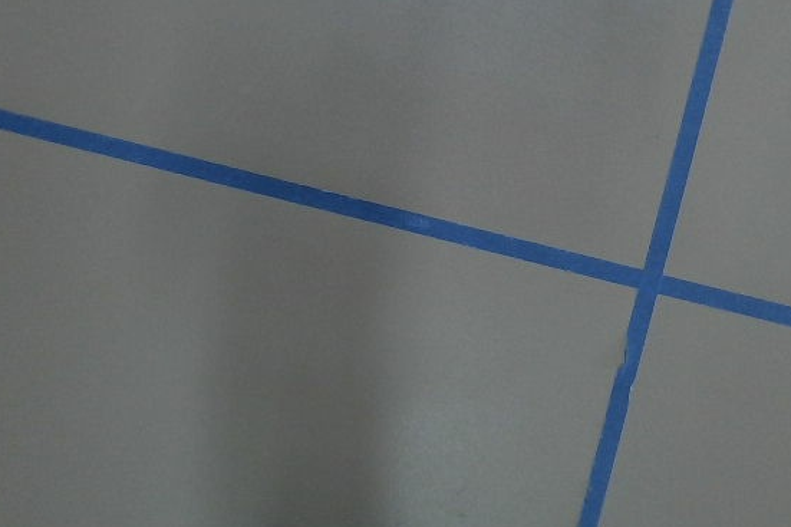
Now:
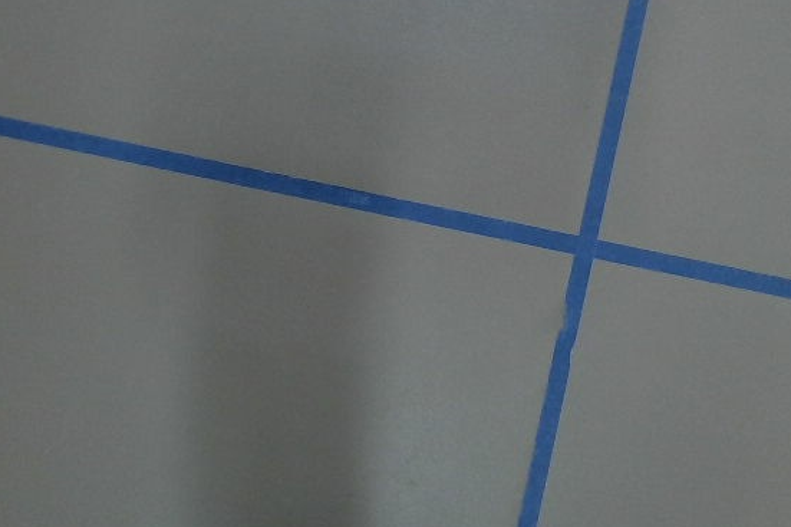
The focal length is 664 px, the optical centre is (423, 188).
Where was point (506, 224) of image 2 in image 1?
[567, 255]
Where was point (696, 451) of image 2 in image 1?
[756, 495]
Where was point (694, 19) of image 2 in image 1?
[771, 49]
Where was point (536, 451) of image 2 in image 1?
[590, 489]
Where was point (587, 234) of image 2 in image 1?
[653, 269]
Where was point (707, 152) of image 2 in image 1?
[779, 188]
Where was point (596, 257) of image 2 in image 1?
[661, 293]
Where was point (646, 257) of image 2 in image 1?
[712, 294]
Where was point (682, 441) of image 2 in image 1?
[742, 485]
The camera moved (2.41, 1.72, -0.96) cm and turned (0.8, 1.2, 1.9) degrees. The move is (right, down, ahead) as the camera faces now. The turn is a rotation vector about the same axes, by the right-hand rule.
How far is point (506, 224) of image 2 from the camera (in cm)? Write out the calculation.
Same point in image 1: (567, 255)
Lens distortion: small
Corrected for the turn = (567, 255) rotated by (-0.8, -1.2, -1.9) degrees = (555, 259)
Parallax in x = 555 − 506 = 49 px
Pixels from centre = 555 − 423 = 132 px
Depth = (focal length × move right − pixels from centre × move ahead) ÷ parallax = (664 × 2.41 − 132 × (-0.96)) ÷ 49 = (1600.24 − (-126.72)) ÷ 49 = 1726.96 ÷ 49 = 35.2 cm
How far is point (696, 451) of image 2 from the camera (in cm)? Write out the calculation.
Same point in image 1: (756, 495)
Lens distortion: small
Corrected for the turn = (756, 495) rotated by (-0.8, -1.2, -1.9) degrees = (751, 492)
Parallax in x = 751 − 696 = 55 px
Pixels from centre = 751 − 423 = 328 px
Depth = (focal length × move right − pixels from centre × move ahead) ÷ parallax = (664 × 2.41 − 328 × (-0.96)) ÷ 55 = (1600.24 − (-314.88)) ÷ 55 = 1915.12 ÷ 55 = 34.8 cm
